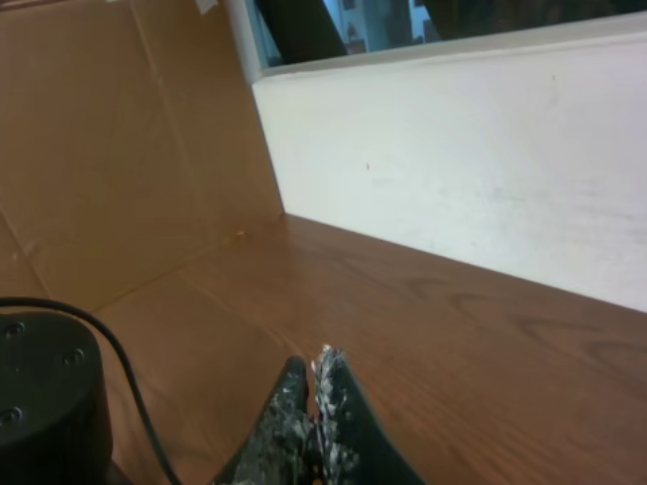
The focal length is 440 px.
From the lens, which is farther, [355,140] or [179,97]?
[179,97]

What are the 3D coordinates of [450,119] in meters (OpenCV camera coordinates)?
(0.204, -0.198, 0.710)

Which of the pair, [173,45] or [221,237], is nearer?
[173,45]

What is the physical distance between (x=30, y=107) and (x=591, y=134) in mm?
934

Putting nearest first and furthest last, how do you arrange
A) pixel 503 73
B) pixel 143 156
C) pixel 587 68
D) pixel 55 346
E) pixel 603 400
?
pixel 55 346
pixel 603 400
pixel 587 68
pixel 503 73
pixel 143 156

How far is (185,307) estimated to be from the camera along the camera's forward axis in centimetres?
86.2

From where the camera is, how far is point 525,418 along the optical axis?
0.506 metres

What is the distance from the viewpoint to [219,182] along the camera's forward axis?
1.075 metres

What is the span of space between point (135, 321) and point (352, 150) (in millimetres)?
560

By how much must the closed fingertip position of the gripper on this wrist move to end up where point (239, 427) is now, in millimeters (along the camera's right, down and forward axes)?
(-106, 209, 474)

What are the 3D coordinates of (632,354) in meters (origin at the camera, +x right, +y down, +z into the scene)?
(0.382, 0.139, 0.555)

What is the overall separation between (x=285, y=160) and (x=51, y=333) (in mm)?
977

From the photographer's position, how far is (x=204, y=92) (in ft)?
3.327

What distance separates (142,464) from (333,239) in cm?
59.7

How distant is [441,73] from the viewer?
2.259ft

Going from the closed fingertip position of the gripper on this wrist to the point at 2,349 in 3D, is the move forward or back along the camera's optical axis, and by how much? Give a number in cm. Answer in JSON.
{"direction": "forward", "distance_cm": 5.3}

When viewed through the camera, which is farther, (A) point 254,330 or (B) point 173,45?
(B) point 173,45

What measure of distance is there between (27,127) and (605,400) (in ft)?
3.322

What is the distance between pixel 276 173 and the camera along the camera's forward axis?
3.790 ft

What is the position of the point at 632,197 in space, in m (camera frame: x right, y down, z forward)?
(0.389, -0.057, 0.565)

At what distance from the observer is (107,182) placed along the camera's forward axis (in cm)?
90.8

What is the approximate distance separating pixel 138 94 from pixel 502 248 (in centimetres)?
79.0

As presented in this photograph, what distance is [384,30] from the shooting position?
2.823ft

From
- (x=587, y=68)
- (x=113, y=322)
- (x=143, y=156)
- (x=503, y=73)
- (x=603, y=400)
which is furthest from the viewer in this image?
(x=143, y=156)

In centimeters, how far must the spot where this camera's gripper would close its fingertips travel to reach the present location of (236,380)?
59.5

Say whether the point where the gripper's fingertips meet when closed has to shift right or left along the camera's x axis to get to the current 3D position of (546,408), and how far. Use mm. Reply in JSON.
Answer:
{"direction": "right", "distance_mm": 260}

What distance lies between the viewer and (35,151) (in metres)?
0.814
